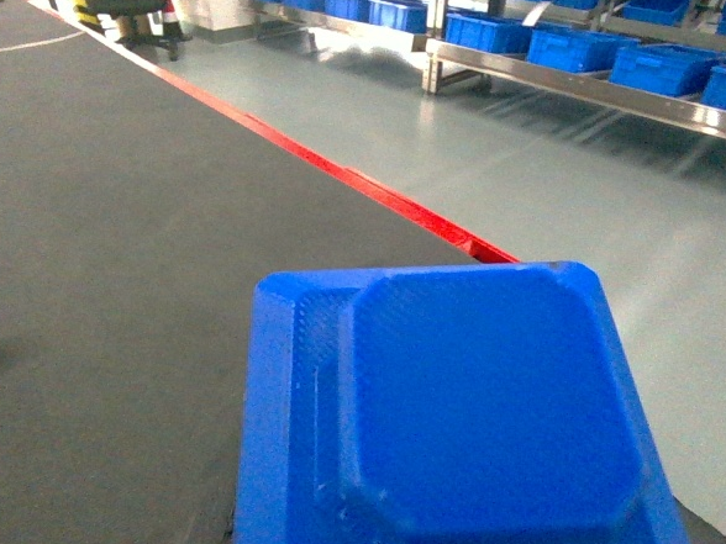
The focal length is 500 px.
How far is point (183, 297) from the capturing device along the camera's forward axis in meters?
0.479

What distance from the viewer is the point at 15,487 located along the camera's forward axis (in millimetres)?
323

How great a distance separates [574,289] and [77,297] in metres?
0.509

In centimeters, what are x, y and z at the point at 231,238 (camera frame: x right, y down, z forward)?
(-14.7, -3.7, 56.2)

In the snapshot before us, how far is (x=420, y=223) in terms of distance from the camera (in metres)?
0.585

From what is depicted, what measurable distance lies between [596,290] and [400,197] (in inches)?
22.81

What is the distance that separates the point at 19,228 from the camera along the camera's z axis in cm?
57.8

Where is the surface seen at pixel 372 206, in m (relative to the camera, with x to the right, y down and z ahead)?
(0.012, -0.080, 0.617)

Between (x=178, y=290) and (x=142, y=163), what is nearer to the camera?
(x=178, y=290)

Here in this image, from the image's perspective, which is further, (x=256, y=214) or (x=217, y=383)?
(x=256, y=214)

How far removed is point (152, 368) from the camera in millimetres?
406

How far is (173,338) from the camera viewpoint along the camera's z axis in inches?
17.08

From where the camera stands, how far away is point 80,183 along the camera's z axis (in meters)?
0.670

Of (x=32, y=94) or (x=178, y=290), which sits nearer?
(x=178, y=290)

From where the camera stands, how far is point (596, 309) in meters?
0.066

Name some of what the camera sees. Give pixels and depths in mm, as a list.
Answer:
- dark conveyor belt (111, 289): 488 mm

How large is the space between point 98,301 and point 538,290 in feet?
1.606

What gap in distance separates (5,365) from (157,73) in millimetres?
799
